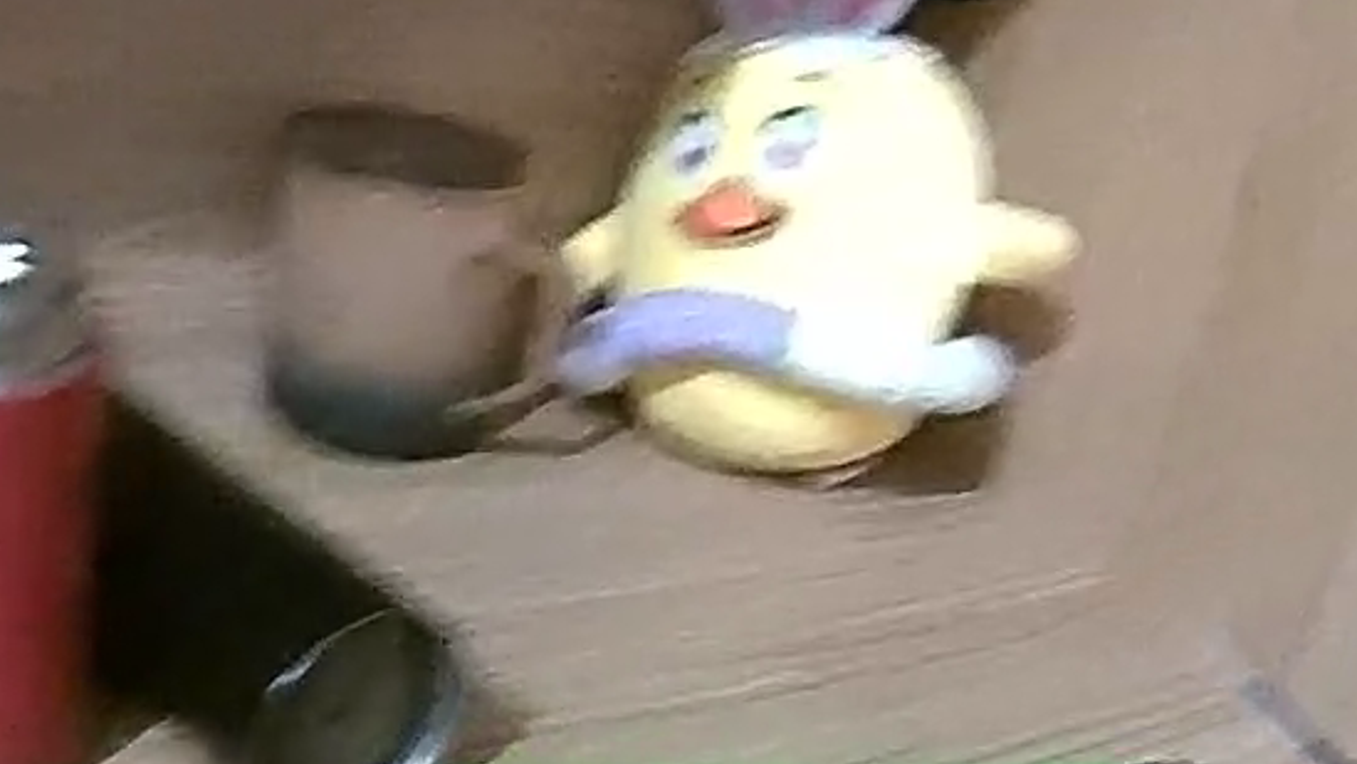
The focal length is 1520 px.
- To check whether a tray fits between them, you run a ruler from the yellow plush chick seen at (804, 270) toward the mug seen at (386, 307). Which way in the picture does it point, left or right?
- Left.
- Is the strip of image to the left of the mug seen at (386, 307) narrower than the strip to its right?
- Yes.
